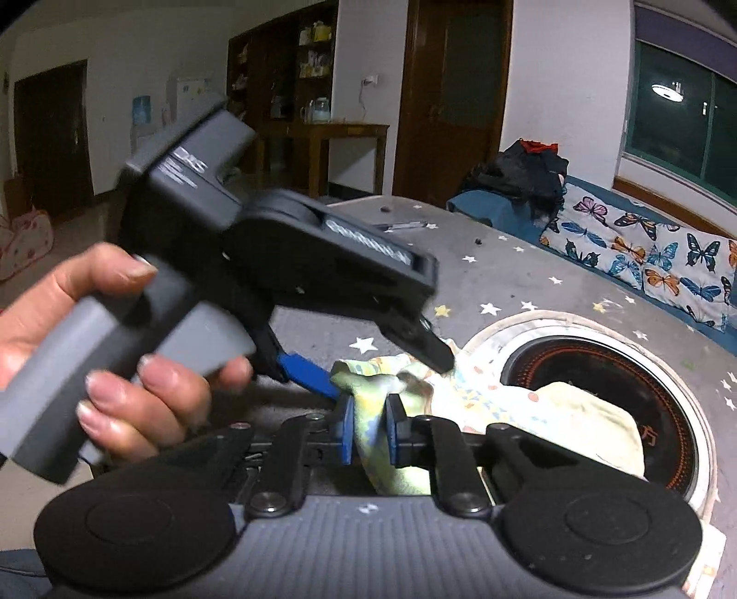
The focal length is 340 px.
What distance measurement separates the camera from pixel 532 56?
4.847 ft

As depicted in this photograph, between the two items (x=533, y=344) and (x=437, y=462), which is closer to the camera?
(x=437, y=462)

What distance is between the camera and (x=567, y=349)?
1.087 ft

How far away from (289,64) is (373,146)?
1.727 meters

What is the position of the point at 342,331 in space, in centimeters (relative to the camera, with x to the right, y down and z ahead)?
(-2.5, 1.2, 32.4)

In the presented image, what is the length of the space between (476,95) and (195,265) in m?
2.444

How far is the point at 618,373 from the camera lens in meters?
0.298

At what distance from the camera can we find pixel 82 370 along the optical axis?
8.7cm

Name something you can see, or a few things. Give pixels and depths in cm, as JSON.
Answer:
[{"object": "round inset cooktop", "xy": [645, 368], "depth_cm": 30.4}, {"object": "cloth", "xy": [575, 423], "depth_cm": 23.7}, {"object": "butterfly-print sofa", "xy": [645, 257], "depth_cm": 131.3}]

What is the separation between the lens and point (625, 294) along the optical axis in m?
0.456

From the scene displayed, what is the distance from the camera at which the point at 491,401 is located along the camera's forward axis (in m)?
0.222

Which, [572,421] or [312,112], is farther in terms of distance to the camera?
[312,112]

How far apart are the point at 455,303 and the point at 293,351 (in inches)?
7.57

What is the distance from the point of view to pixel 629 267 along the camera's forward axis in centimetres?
132.6

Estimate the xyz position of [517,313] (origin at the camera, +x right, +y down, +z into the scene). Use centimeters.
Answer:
(17.4, -0.7, 37.8)

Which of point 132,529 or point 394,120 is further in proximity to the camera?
point 394,120

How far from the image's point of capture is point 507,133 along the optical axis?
1844 millimetres

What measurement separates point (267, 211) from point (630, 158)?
2687 millimetres
